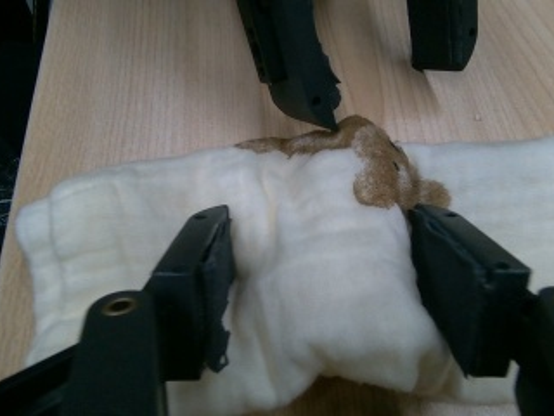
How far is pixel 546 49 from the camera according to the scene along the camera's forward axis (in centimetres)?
14.4

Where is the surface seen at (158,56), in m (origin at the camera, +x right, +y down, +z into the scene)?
(-0.046, -0.059, 0.146)

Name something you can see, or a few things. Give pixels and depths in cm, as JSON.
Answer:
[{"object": "towel", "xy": [321, 260], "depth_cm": 7.6}]

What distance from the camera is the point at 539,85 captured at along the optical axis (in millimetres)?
136

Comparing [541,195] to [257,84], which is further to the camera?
[257,84]

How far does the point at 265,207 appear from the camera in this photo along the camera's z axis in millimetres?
90

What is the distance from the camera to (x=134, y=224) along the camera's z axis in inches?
3.65

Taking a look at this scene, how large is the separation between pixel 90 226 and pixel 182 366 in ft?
0.149

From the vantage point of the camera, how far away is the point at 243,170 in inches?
3.78

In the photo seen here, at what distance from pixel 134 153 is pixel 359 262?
8.9 cm

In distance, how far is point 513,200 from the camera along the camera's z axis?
0.302 ft

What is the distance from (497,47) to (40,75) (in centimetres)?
17.6

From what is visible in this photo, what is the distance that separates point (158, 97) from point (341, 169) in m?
0.083

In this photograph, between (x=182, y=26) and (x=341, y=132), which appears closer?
(x=341, y=132)

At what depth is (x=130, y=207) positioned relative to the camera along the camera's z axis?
9.4 cm

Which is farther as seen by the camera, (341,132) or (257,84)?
(257,84)

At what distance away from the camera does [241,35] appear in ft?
0.491

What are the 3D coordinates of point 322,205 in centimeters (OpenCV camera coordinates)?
(1.0, -0.1, 8.3)
